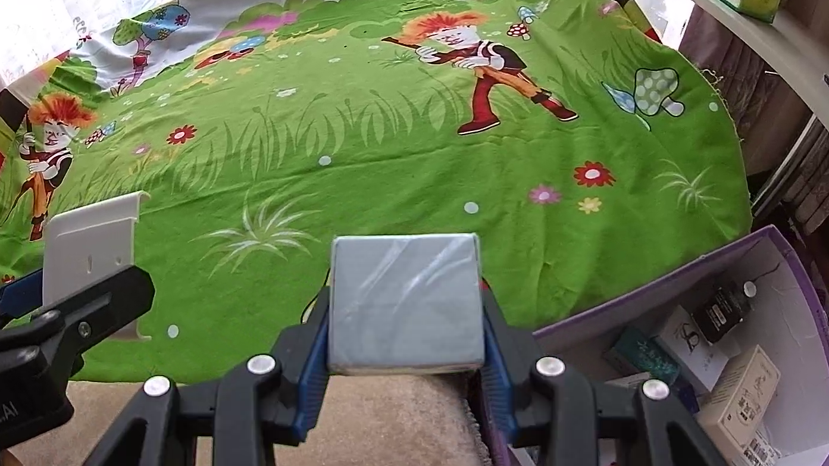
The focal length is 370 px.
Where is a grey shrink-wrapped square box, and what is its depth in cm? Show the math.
Location: (403, 296)
Edge pixels: (330, 305), (481, 302)
Span in the image = √((481 - 330)² + (305 - 302)²) = 151 px
Real span ≈ 4.2 cm
Depth = focal length · real span / span in the image = 370 · 4.2 / 151 = 10.3 cm
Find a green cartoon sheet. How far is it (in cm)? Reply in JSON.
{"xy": [284, 110], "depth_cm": 34.0}
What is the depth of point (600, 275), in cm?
20.9
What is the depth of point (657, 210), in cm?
23.5
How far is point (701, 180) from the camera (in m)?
0.248
